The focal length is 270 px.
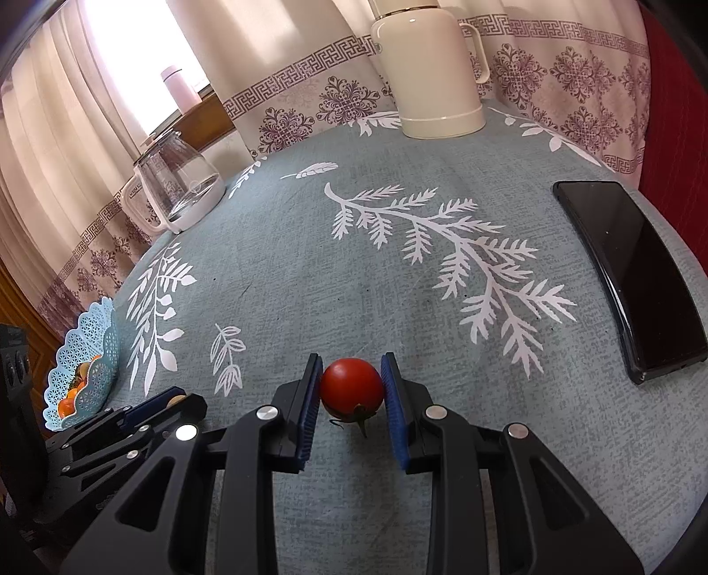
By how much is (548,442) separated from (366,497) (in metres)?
0.08

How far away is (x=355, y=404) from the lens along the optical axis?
9.9 cm

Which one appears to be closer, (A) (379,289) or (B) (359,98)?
(A) (379,289)

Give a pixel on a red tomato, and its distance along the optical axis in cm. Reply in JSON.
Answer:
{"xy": [352, 386], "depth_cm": 10.1}

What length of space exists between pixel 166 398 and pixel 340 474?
0.456ft

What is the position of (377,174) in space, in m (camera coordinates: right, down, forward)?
(0.028, -0.127, 0.276)

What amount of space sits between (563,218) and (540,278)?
0.219ft

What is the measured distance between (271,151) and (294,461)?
2.059 ft

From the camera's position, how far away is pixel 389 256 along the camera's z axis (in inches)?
7.43

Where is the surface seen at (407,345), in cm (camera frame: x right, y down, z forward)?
(3.0, 2.8, 14.0)

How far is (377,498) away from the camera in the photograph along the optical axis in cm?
9.2

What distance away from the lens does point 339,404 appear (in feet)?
0.33

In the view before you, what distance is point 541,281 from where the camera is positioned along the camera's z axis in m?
0.13

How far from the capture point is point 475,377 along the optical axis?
11.5 centimetres

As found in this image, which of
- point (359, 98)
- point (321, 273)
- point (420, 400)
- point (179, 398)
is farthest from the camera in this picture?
point (359, 98)

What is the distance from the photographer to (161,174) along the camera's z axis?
0.40 m

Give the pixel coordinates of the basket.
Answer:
[86,354]

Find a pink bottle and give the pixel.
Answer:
(174, 86)

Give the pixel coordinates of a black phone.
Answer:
[628,274]

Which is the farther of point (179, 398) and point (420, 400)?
point (179, 398)

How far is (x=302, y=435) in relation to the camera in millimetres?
71
